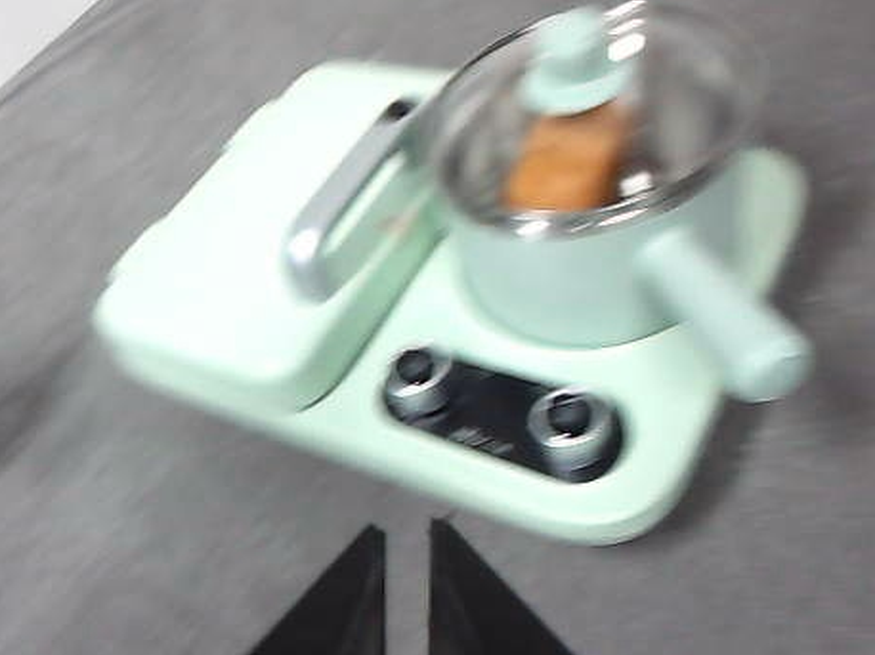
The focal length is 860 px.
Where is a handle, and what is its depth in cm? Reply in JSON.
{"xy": [763, 358], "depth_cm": 33.1}
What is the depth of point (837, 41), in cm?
61.0
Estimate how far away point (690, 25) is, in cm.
41.9
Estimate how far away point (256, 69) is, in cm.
81.1
